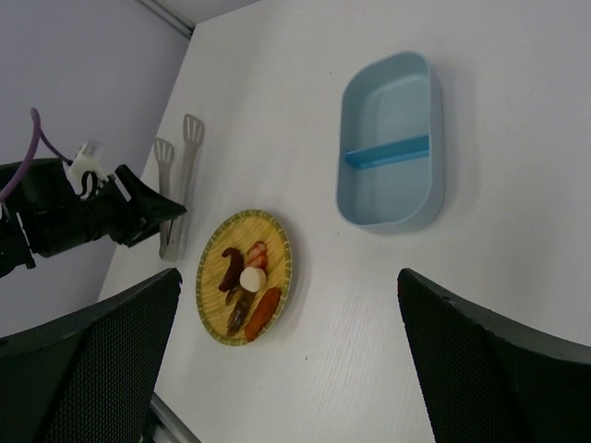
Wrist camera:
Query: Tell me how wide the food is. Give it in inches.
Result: 1.4
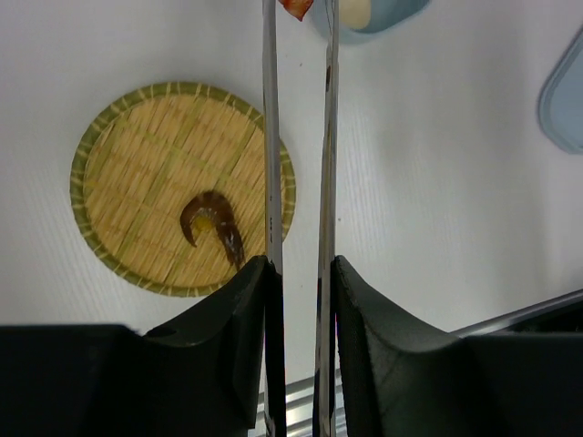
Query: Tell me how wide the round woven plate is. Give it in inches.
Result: 6.0
